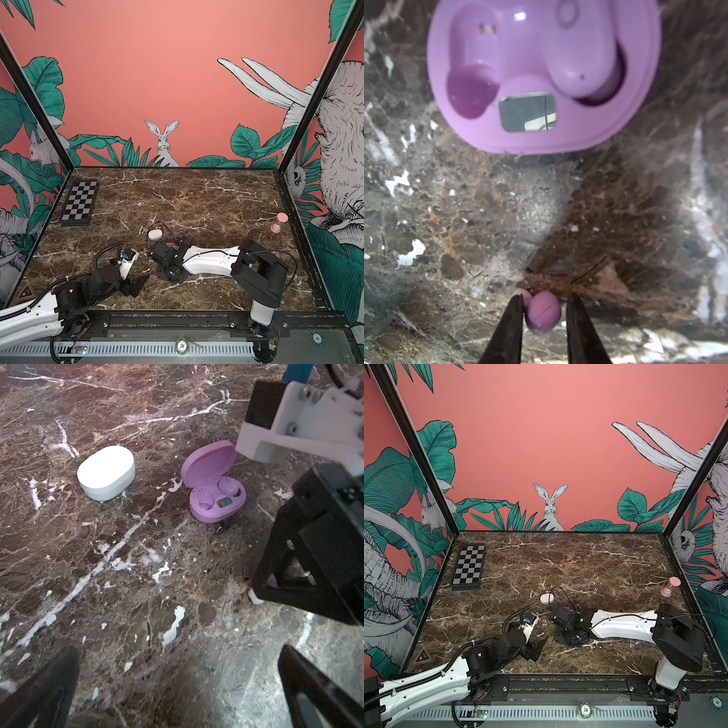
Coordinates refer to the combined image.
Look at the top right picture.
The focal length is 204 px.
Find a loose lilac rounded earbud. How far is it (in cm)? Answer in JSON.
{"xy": [543, 311], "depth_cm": 8.6}
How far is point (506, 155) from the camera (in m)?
0.080
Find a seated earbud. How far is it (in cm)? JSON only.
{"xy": [582, 63], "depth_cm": 4.3}
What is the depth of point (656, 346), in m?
0.091
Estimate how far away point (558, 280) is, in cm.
9.4
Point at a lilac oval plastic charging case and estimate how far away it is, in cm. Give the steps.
Position in the image: (569, 135)
Edges: (429, 77), (653, 77)
Apparent size = 653 − 429 = 224 px
Actual size ≈ 5.9 cm
Depth = focal length × actual size ÷ apparent size = 204 × 5.9 ÷ 224 = 5.4 cm
